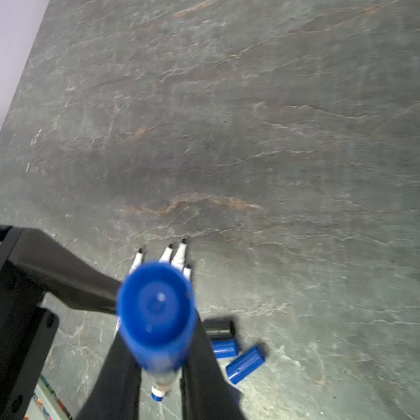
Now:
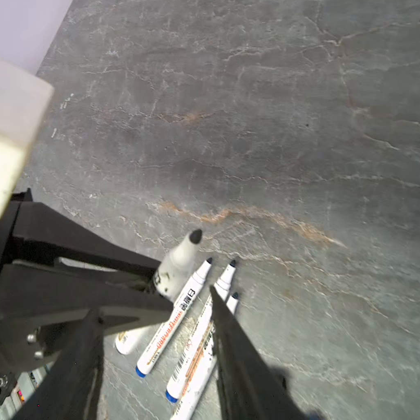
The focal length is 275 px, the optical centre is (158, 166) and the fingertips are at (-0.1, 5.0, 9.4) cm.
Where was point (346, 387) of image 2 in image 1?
[275, 315]
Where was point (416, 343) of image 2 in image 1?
[315, 267]
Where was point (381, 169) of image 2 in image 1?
[278, 145]
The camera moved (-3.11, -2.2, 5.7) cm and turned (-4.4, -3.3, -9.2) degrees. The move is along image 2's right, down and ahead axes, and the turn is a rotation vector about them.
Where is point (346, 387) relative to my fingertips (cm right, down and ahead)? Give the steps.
In image 1: (275, 315)
Lens distortion: small
Corrected for the turn = (275, 315) rotated by (4.4, 3.3, 9.2) degrees = (265, 309)
Parallax in x = 265 - 346 = -81 px
Pixels from centre = 265 - 158 = 107 px
Depth = (focal length × move right - pixels from centre × move ahead) / parallax = (275 × (-3.11) - 107 × 5.7) / (-81) = (-855.25 - 609.9) / (-81) = -1465.15 / (-81) = 18.1 cm
Right of the camera ≈ 12.4 cm
Down from the camera ≈ 13.7 cm
From the fingertips = (right, down, depth) - fingertips = (12.4, 13.7, 18.1) - (-0.1, 5.0, 9.4) = (12.5, 8.7, 8.7) cm
Would the fingertips close on that exact spot? no
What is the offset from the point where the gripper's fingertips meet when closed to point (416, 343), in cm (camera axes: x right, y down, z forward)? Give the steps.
In image 1: (315, 267)
Lens distortion: small
Corrected for the turn = (315, 267) rotated by (4.4, 3.3, 9.2) degrees = (315, 272)
Parallax in x = 315 - 416 = -101 px
Pixels from centre = 315 - 158 = 157 px
Depth = (focal length × move right - pixels from centre × move ahead) / parallax = (275 × (-3.11) - 157 × 5.7) / (-101) = (-855.25 - 894.9) / (-101) = -1750.15 / (-101) = 17.3 cm
Right of the camera ≈ 16.2 cm
Down from the camera ≈ 10.5 cm
From the fingertips = (right, down, depth) - fingertips = (16.2, 10.5, 17.3) - (-0.1, 5.0, 9.4) = (16.3, 5.5, 7.9) cm
Would the fingertips close on that exact spot? no
